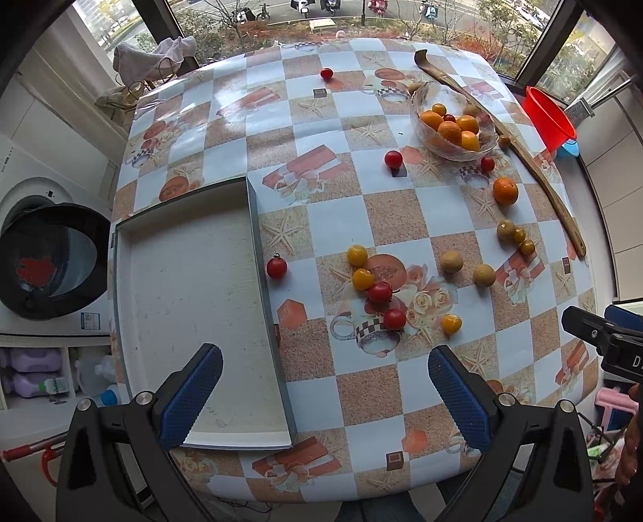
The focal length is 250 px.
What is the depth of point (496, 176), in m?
0.27
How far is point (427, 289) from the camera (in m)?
0.26
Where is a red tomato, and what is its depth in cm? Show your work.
Position in the image: (380, 290)
Opposite edges: (367, 292), (392, 292)
Span in the image = 392 − 367 = 25 px
Actual span ≈ 2.5 cm
Depth = focal length × actual span ÷ span in the image = 250 × 2.5 ÷ 25 = 25.0 cm
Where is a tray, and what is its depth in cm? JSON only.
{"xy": [188, 267], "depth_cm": 26.7}
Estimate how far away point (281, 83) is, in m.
0.32
